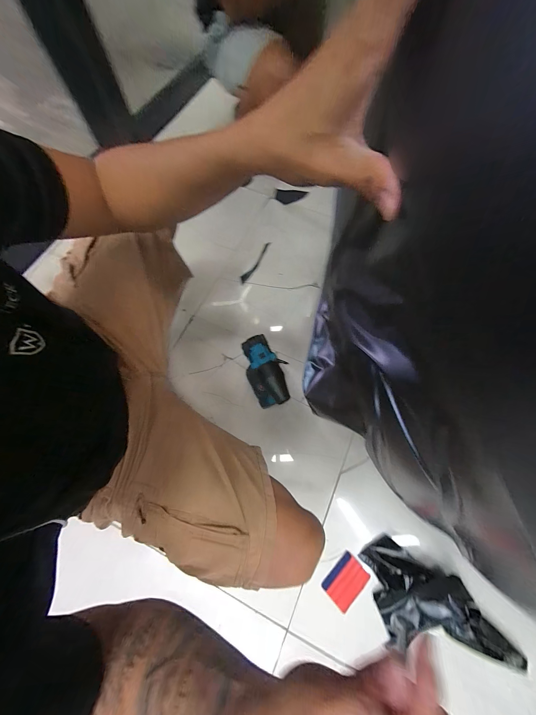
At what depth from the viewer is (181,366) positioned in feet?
2.491

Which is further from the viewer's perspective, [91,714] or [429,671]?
[91,714]

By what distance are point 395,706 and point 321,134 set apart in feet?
1.023

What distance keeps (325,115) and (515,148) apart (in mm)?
241

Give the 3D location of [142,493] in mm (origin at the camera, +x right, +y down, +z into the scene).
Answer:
(-180, 195, 357)

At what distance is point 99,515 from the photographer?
1.226 ft

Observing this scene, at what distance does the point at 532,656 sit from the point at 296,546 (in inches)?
26.38

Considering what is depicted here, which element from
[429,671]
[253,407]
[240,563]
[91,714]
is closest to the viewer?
[429,671]

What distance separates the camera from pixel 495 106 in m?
0.204

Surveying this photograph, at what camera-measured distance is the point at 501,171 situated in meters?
0.262

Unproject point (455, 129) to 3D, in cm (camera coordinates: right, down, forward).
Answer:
(16.7, -20.3, 22.1)

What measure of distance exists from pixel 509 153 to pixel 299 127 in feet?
0.818

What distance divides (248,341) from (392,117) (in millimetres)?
389

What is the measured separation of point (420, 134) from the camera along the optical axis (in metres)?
0.225

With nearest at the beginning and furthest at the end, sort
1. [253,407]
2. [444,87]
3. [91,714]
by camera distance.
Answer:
[444,87]
[91,714]
[253,407]

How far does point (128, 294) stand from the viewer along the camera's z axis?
0.422m

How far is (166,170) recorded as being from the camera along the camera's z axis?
0.235 metres

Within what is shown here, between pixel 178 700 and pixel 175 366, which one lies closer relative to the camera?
pixel 178 700

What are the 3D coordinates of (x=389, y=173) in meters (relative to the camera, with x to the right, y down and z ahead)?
(0.066, -0.101, 0.136)

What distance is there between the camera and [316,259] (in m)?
0.906

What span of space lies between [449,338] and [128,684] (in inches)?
24.80

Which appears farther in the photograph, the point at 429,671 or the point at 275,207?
the point at 275,207

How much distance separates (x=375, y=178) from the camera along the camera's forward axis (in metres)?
0.142
